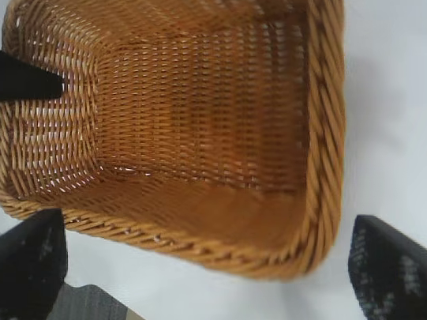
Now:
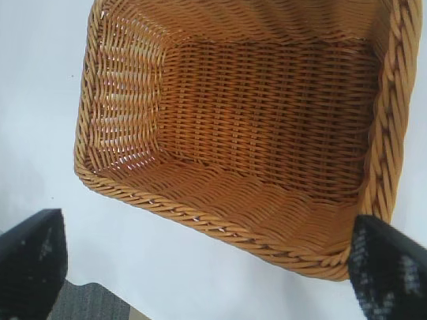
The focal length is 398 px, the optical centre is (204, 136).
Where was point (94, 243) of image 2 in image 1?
[92, 245]
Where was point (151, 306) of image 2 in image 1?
[149, 309]
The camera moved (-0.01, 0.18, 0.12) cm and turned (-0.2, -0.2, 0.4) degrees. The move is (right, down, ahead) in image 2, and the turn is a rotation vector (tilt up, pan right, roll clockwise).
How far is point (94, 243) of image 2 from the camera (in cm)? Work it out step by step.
Same point in image 1: (92, 245)
Lens distortion: small
With the camera's turn undone = (92, 245) rotated by (0.2, 0.2, -0.4) degrees = (94, 244)
Parallax in y = 244 - 243 = 1 px, too small to triangulate
Estimated depth ≈ 50.6 cm
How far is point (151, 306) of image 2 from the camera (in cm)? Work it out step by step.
Same point in image 1: (149, 309)
Lens distortion: small
With the camera's turn undone = (149, 309) rotated by (0.2, 0.2, -0.4) degrees = (152, 308)
Parallax in y = 308 - 306 = 2 px, too small to triangulate
Estimated depth ≈ 44.0 cm
